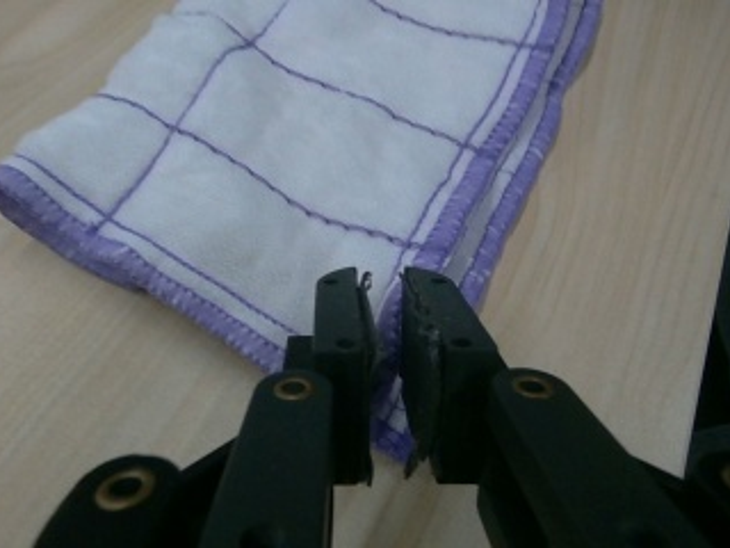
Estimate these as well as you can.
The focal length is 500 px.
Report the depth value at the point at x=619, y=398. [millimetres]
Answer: ~119 mm.
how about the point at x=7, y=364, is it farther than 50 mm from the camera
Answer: Yes.
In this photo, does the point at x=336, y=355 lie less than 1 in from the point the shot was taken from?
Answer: No.
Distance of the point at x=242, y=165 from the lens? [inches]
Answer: ~5.7 in.
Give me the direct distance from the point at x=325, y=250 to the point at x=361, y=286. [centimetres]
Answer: ~2.8 cm.
